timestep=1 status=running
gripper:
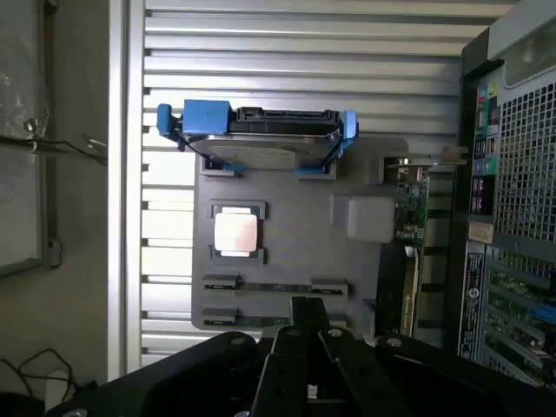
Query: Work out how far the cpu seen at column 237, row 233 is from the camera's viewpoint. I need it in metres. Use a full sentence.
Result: Looking through the camera, the cpu seen at column 237, row 233 is about 0.340 m away.
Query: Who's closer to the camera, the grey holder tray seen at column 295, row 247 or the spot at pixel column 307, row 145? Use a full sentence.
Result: Out of the grey holder tray seen at column 295, row 247 and the spot at pixel column 307, row 145, closest to the camera is the spot at pixel column 307, row 145.
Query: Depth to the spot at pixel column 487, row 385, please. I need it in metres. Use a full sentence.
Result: The camera sees the spot at pixel column 487, row 385 at a depth of 0.085 m.
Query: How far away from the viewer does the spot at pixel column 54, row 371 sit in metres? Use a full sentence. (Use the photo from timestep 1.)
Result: The depth of the spot at pixel column 54, row 371 is 1.237 m.
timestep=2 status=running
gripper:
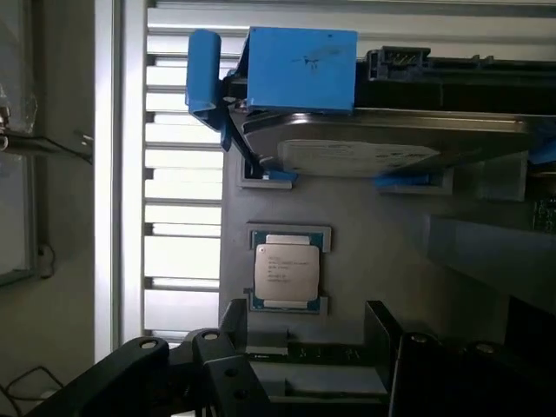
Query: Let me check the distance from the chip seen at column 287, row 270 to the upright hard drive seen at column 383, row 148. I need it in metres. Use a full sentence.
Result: Between the chip seen at column 287, row 270 and the upright hard drive seen at column 383, row 148, the distance is 0.123 m.
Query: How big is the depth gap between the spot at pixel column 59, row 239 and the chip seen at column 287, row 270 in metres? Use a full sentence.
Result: Relative to the chip seen at column 287, row 270, the spot at pixel column 59, row 239 is further back by 0.859 m.
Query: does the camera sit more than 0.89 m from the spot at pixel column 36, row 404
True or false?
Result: True
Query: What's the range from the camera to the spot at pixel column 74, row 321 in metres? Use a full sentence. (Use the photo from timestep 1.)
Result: Judging by eye, the spot at pixel column 74, row 321 is 1.218 m from the camera.
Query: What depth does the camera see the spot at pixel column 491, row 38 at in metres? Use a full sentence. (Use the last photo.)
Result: In camera coordinates, the spot at pixel column 491, row 38 has a depth of 0.234 m.
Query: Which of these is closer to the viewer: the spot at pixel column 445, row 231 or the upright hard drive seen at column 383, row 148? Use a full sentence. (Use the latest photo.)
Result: Looking at the spot at pixel column 445, row 231 and the upright hard drive seen at column 383, row 148, the camera sits closer to the upright hard drive seen at column 383, row 148.
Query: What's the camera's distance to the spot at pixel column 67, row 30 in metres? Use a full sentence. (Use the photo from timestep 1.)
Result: In camera coordinates, the spot at pixel column 67, row 30 has a depth of 1.154 m.
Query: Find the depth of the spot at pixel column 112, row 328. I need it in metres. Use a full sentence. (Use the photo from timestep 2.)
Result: The spot at pixel column 112, row 328 is at a depth of 0.249 m.
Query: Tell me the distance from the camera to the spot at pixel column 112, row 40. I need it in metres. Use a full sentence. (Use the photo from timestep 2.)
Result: Seen from the camera, the spot at pixel column 112, row 40 lies at a depth of 0.239 m.
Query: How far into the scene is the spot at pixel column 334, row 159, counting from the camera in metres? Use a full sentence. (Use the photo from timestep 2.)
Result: Seen from the camera, the spot at pixel column 334, row 159 lies at a depth of 0.156 m.
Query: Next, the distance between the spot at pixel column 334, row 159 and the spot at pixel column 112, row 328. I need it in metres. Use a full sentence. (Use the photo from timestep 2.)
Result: In the real scene, the spot at pixel column 334, row 159 and the spot at pixel column 112, row 328 are separated by 0.206 m, point to point.
